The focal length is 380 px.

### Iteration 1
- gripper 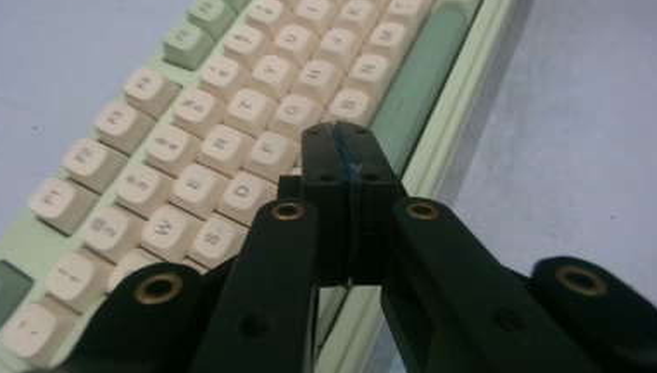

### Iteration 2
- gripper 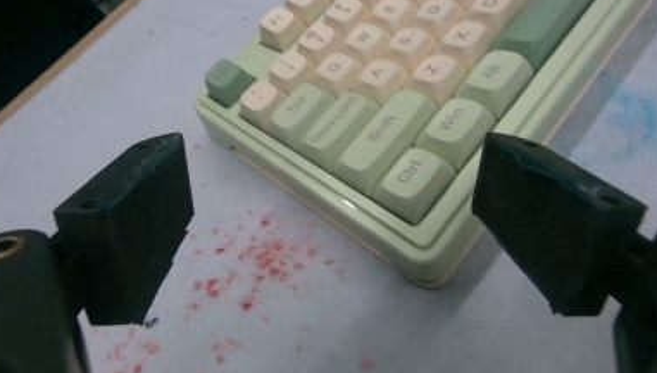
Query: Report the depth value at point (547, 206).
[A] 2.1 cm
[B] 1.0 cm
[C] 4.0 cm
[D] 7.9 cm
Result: D
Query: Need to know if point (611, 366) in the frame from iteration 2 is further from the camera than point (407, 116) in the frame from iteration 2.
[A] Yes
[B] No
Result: B
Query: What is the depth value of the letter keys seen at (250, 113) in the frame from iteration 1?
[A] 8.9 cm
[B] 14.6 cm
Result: B
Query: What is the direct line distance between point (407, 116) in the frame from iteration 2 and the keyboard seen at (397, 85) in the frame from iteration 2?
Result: 1.9 cm
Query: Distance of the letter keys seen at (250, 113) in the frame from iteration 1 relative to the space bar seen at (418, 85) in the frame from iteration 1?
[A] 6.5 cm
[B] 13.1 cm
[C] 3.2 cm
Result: A
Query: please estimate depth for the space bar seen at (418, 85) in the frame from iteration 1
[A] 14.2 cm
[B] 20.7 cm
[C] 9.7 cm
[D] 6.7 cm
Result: A
